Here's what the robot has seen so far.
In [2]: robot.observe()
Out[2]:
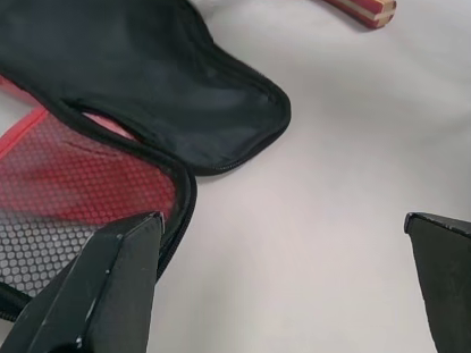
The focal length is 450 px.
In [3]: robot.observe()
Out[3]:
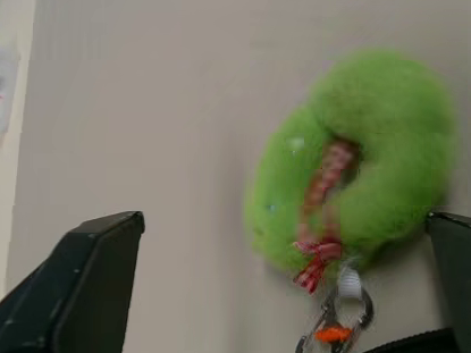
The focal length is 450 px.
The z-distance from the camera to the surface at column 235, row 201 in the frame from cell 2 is 26.6 centimetres.
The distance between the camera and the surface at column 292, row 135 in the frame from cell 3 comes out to 13.4 centimetres.
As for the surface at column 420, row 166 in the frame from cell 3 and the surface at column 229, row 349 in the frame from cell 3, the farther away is the surface at column 229, row 349 in the frame from cell 3.
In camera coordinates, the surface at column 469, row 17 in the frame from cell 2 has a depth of 49.2 centimetres.
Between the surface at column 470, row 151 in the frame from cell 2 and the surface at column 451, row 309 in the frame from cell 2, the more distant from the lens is the surface at column 470, row 151 in the frame from cell 2.
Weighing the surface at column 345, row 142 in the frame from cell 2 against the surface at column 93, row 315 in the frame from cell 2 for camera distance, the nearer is the surface at column 93, row 315 in the frame from cell 2.
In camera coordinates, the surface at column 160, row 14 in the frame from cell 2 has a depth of 37.1 centimetres.
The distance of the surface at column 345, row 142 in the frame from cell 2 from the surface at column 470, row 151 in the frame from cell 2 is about 9.9 centimetres.
